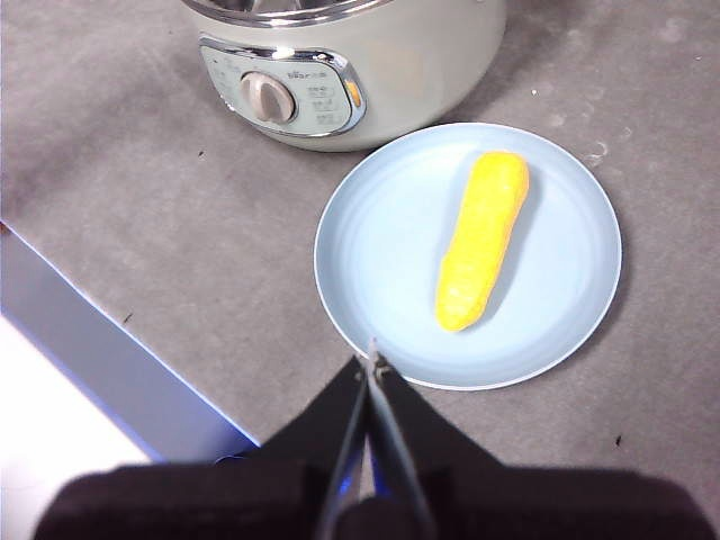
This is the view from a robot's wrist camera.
viewer distance to the yellow-orange corn at [483, 241]	32.8 centimetres
the light-blue plate at [361, 248] observed depth	37.0 centimetres
closer: the sage-green steamer at [416, 68] or the spot at [227, 146]	The sage-green steamer at [416, 68]
further back: the spot at [43, 384] or the spot at [450, 267]	The spot at [43, 384]
true distance the sage-green steamer at [416, 68] to the spot at [227, 146]	19.5 centimetres
lens-to-spot at [698, 102] distance	37.5 centimetres
depth of the spot at [244, 249]	39.9 centimetres
measured depth of the spot at [167, 242]	41.6 centimetres
